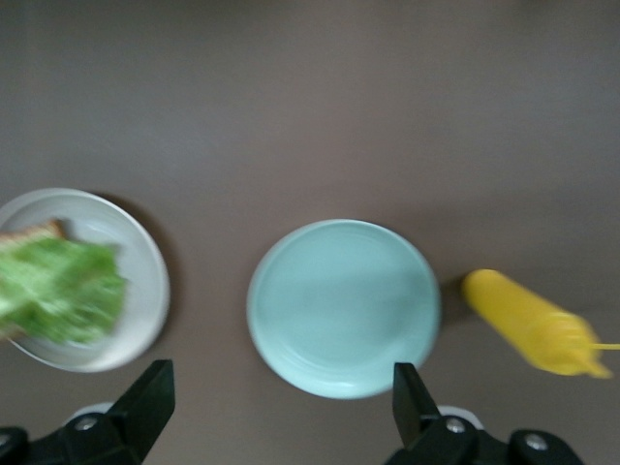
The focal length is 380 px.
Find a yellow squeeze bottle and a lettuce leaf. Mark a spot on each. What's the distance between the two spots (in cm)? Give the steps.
Yellow squeeze bottle: pixel (554, 339), depth: about 27.0 cm
Lettuce leaf: pixel (61, 286), depth: about 37.9 cm
Gap across the image: about 43.2 cm
Depth gap = 37.9 - 27.0 = 10.9 cm
Straight-line distance = sqrt(gap across the image^2 + depth gap^2) = sqrt(43.2^2 + 10.9^2) = 44.6 cm
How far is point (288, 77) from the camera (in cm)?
38.3
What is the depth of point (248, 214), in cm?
40.7
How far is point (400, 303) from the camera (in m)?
0.412
